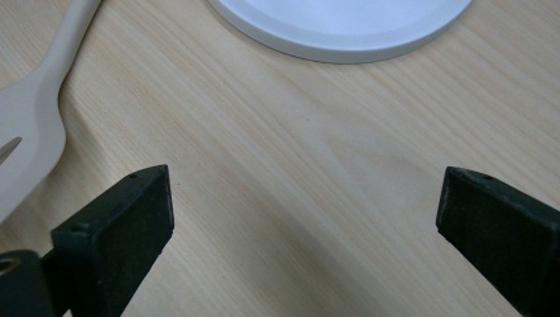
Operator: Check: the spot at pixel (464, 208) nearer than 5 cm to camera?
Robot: No.
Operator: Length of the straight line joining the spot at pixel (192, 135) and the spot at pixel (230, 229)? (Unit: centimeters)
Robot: 5.7 cm or so.
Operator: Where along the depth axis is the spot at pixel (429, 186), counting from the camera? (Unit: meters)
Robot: It's roughly 0.162 m from the lens.
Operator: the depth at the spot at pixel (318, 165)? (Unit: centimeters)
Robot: It's 16.2 cm away.
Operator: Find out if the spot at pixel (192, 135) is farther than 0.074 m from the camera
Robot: Yes.
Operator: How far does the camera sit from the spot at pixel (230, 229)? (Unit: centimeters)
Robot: 15.2 cm.
